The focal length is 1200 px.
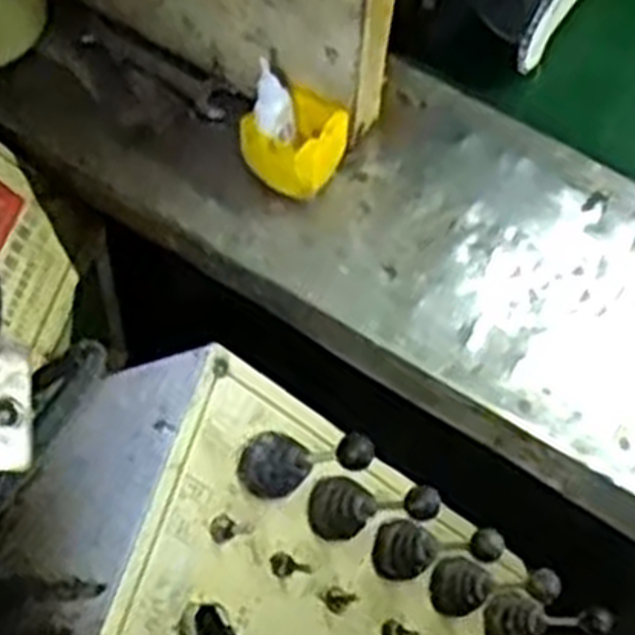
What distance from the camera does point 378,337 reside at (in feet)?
2.783

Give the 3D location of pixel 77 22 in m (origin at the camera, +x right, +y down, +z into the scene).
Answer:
(-0.192, -0.235, 0.981)

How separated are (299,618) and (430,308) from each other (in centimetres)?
25.9

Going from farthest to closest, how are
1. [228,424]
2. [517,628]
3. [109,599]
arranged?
[517,628]
[228,424]
[109,599]

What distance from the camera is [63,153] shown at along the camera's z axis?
0.901m

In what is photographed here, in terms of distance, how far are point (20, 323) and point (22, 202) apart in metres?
0.094

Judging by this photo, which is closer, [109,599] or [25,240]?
[109,599]

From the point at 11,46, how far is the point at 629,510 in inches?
22.28

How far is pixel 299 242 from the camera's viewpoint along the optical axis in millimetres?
876

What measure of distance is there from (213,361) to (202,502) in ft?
0.277

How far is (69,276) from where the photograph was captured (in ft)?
3.049

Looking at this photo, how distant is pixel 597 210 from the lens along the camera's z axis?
914mm

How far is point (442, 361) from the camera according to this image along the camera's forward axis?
840 mm

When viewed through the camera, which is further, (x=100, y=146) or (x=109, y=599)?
(x=100, y=146)

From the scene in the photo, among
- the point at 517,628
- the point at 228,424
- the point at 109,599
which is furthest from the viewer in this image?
the point at 517,628

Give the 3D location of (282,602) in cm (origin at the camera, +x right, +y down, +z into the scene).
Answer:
(-2.1, 17.0, 70.5)

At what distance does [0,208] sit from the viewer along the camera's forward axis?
2.990ft

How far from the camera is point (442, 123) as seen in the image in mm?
935

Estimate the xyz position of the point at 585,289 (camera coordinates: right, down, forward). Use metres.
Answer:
(0.197, -0.020, 0.886)

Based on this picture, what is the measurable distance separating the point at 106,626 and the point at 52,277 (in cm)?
36.7

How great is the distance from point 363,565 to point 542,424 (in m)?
0.160

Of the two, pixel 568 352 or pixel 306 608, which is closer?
pixel 306 608

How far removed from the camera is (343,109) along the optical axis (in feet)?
2.888
